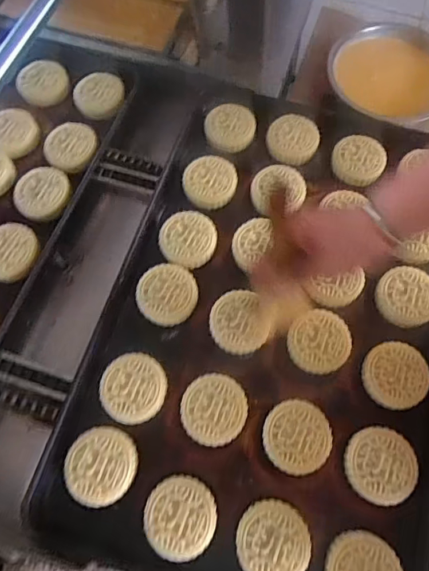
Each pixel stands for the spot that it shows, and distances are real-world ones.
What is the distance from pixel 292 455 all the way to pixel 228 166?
36.6 centimetres

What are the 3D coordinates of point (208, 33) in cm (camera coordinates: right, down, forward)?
(-1.1, -42.6, 71.7)

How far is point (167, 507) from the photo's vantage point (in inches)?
18.77

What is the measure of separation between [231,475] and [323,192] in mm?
373

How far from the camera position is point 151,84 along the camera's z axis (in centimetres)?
68.1

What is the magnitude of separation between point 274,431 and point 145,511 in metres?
0.151

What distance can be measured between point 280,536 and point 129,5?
2.477ft

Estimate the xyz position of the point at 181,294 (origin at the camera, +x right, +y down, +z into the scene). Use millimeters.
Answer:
(-40, 9, 549)

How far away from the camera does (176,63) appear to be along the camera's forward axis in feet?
2.145

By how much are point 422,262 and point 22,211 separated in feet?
1.721

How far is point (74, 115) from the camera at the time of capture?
66.9 centimetres

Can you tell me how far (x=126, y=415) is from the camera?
1.668 feet

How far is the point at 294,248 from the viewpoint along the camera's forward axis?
1.395 ft

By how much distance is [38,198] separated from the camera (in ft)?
1.961

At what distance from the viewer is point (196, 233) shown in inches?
22.48

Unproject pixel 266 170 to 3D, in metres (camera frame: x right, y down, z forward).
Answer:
(0.070, -0.157, 0.589)

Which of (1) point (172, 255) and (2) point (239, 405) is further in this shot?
(1) point (172, 255)

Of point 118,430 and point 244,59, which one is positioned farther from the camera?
point 244,59

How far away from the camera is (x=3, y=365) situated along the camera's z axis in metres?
0.558

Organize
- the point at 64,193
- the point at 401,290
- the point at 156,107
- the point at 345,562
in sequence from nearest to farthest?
the point at 345,562 < the point at 401,290 < the point at 64,193 < the point at 156,107

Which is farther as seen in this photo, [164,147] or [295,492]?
[164,147]

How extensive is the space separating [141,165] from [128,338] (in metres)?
0.256

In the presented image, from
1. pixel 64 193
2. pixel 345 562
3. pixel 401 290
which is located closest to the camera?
pixel 345 562
